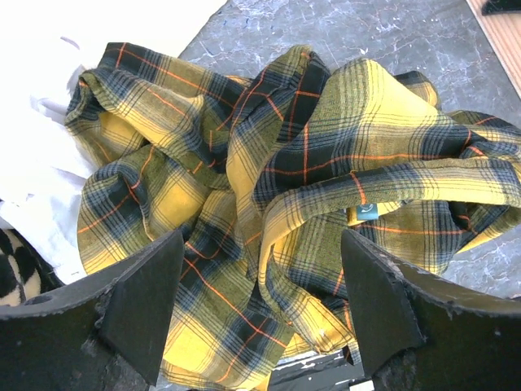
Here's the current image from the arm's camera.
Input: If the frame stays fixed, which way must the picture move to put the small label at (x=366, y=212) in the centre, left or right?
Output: left
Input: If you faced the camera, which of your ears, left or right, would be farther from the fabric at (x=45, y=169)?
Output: left
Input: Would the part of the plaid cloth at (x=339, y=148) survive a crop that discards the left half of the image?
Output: yes
